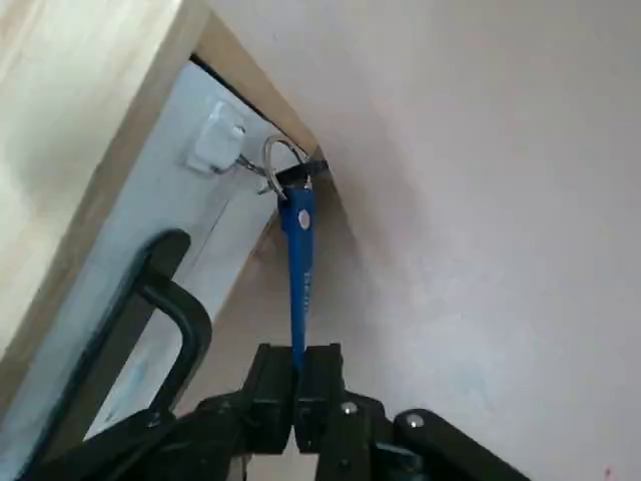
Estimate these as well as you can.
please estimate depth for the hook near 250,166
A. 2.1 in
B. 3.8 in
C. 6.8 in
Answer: C
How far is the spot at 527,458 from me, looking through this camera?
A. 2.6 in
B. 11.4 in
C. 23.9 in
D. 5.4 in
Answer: B
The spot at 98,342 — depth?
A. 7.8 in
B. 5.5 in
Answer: B
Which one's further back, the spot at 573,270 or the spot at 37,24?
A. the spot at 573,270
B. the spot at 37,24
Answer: A
